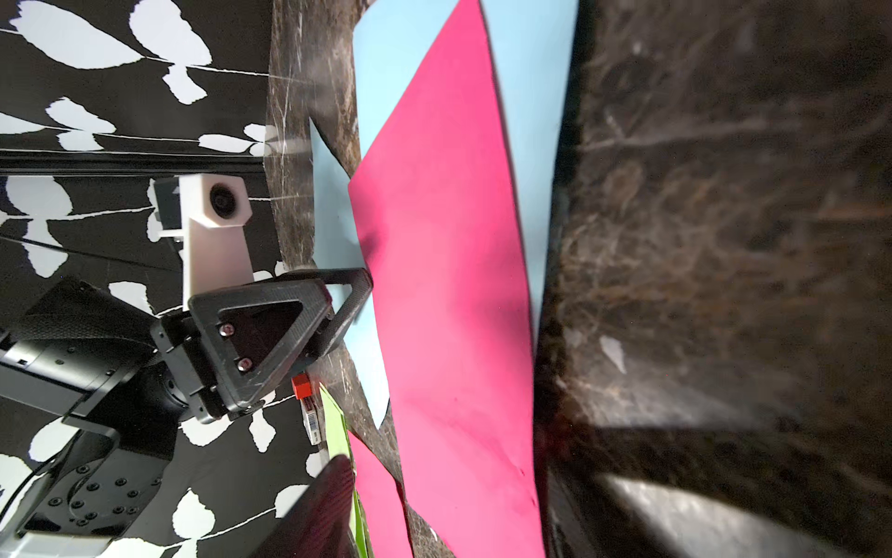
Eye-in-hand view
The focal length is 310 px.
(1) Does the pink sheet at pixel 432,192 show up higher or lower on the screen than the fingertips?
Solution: Higher.
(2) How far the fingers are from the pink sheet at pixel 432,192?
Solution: 3.6 in.
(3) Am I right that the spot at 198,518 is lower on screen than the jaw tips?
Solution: Yes.
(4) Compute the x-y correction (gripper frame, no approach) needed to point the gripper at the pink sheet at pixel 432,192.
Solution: Left: 0.2 in; up: 2.5 in.
